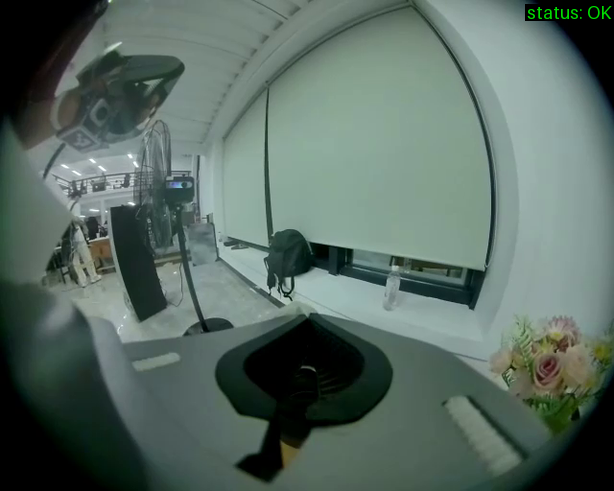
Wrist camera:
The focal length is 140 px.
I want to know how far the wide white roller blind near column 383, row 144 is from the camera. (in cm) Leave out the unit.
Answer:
65.8
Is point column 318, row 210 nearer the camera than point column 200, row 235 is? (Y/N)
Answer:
Y.
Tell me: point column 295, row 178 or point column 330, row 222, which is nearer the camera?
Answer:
point column 330, row 222
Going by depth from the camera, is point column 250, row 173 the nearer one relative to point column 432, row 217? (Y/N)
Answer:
N.
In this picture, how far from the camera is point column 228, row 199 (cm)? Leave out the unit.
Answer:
241.0
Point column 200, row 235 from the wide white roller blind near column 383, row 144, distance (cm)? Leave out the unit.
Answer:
318.2
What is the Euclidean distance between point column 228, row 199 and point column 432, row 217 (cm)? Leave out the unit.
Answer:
284.5
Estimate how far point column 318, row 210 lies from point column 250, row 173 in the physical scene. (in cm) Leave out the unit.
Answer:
123.8
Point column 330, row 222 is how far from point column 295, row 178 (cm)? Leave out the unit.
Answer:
51.1
